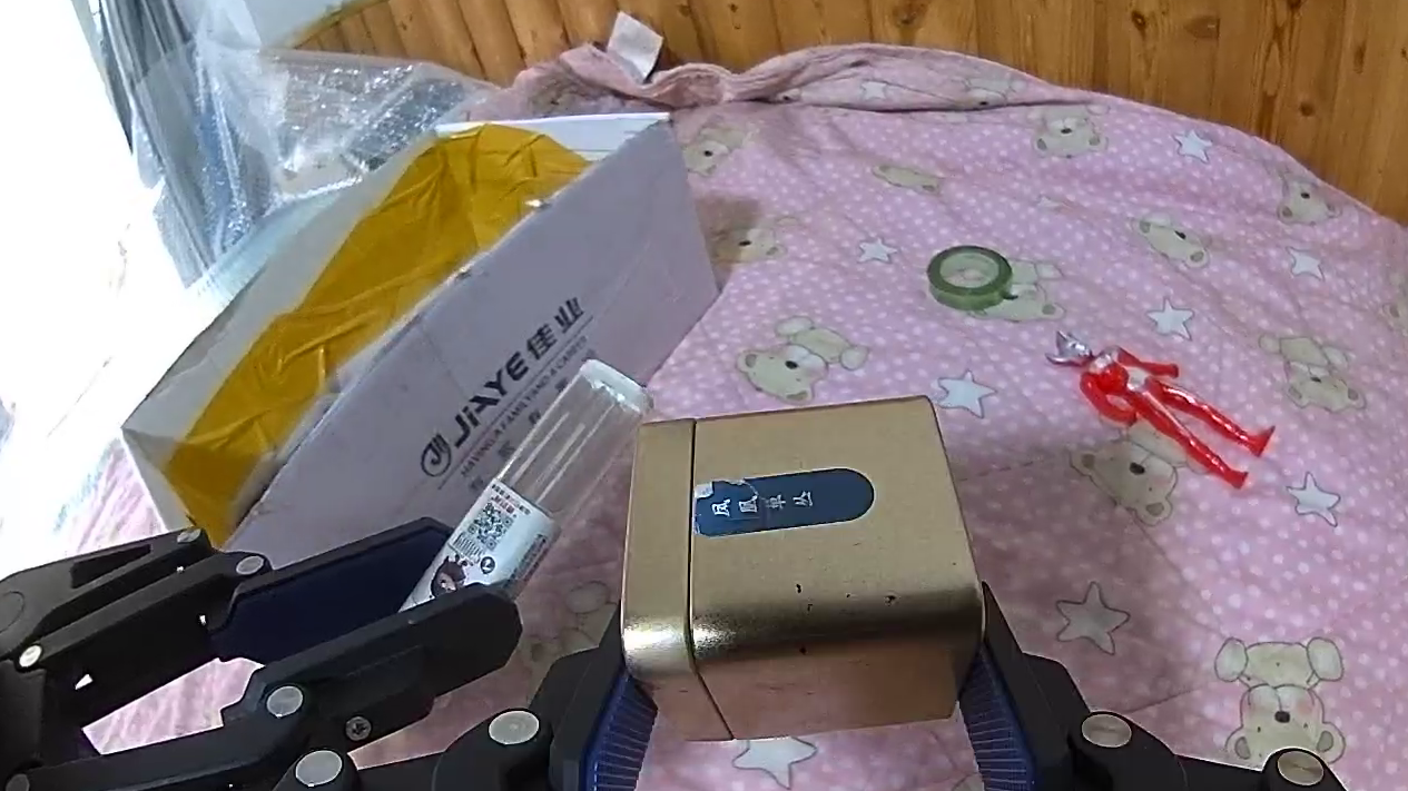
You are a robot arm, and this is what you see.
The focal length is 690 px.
- Keeping the camera still, which direction would the tape roll have to move to be centred left-to-right in the image? Answer left or right.
- left
- Is the gold tin located at (803, 586) narrow enough to fit between the fingers when they open to 6.6 cm? (yes/no)
- yes
- If the robot picked up the gold tin located at (803, 586) and set it down at the tape roll, would the object move farther from the camera or closer to the camera?
- farther
